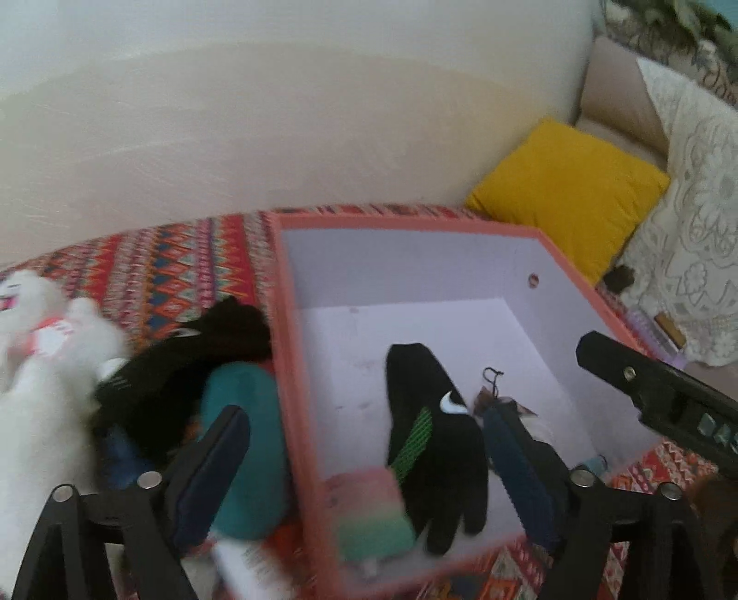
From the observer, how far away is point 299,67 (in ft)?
1.484

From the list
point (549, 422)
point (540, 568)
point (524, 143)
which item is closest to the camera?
point (540, 568)

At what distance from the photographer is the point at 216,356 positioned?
26.3 centimetres

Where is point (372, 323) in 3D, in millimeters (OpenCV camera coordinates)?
(11, 9, 397)

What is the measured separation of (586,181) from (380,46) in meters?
0.477

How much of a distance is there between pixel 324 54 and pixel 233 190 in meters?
0.290

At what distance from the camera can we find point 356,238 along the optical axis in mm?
343

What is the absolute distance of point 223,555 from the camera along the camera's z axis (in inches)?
6.80

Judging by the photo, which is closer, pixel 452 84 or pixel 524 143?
pixel 452 84

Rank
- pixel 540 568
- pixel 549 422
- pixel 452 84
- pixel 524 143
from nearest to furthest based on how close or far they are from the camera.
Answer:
pixel 540 568 < pixel 549 422 < pixel 452 84 < pixel 524 143

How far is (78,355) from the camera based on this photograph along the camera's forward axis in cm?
22.0

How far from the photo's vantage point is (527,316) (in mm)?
426

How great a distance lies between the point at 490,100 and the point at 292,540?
0.808 metres

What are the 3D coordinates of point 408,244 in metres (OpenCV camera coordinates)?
(0.049, -0.076, 0.365)

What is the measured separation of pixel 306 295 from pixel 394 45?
0.475 metres

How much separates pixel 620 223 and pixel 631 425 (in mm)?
443

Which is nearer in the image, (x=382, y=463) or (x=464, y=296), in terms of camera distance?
(x=382, y=463)

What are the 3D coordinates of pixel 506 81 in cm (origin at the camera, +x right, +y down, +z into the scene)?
(31.0, -50.8, 57.6)

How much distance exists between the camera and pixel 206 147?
0.487 meters

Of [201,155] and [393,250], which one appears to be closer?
[393,250]

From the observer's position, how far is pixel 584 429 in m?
0.320

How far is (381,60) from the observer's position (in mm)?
484

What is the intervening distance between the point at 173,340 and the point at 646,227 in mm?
815
